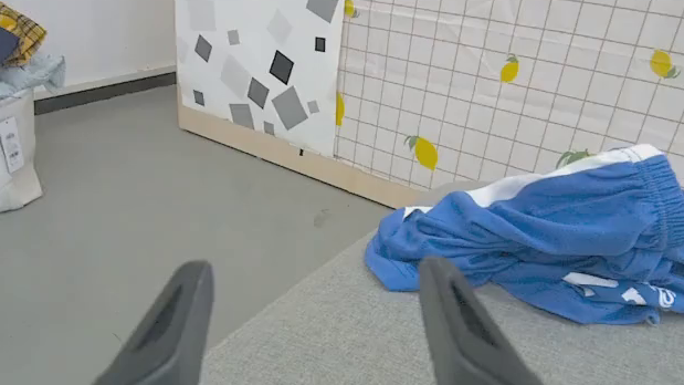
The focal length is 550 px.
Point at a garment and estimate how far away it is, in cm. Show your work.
Pixel: (560, 242)
Edge pixels: (550, 173), (564, 318)
Size in pixels = sqrt((564 - 550)**2 + (318 - 173)**2) = 146 px
Physical size ~ 9.4 cm
Distance from the camera = focal length * physical size / size in pixels = 550 * 9.4 / 146 = 35.4 cm
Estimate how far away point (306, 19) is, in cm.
122.4
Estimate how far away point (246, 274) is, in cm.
106.8
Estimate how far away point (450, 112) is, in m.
1.100
